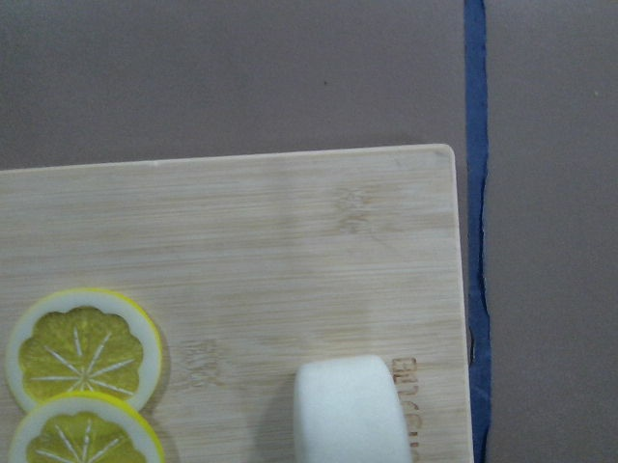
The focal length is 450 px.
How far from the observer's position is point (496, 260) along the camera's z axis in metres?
0.196

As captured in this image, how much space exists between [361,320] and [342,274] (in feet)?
0.066

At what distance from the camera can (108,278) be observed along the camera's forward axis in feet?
0.575

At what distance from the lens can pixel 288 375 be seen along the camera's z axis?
178mm

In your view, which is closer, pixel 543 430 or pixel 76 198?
pixel 76 198

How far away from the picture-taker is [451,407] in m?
0.181

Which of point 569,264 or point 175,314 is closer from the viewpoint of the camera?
point 175,314

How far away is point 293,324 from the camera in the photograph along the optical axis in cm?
17.8

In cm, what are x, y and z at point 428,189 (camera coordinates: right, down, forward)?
(4.8, -1.8, 18.0)

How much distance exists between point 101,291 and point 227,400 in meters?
0.065

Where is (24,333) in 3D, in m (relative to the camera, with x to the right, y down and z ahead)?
(-0.109, 0.038, 0.171)

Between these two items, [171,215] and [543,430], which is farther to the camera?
[543,430]

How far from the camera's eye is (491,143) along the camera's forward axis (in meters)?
0.197

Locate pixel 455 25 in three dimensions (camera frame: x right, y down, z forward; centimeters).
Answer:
(6.4, -9.1, 19.6)

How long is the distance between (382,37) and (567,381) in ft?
0.563

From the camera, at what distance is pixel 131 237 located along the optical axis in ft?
0.577

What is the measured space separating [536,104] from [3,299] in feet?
0.770

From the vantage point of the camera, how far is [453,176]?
18.1 centimetres

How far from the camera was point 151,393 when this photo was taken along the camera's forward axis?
17.3 cm

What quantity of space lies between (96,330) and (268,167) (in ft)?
0.301
